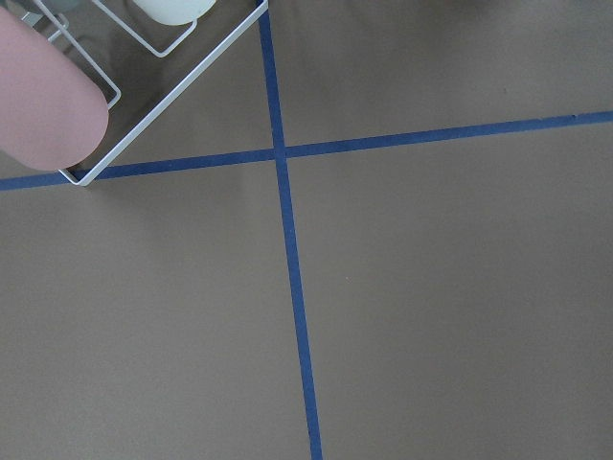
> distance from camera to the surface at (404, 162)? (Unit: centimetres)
Depth: 40cm.
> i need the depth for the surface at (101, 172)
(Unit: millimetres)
That's 393mm.
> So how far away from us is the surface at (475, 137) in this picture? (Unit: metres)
The camera is 0.40m from the surface at (475, 137).
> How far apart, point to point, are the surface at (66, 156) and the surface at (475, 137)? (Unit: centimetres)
Somewhere around 33cm.
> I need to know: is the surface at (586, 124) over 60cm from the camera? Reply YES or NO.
NO
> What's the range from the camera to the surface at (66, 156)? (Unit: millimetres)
It's about 314mm away.
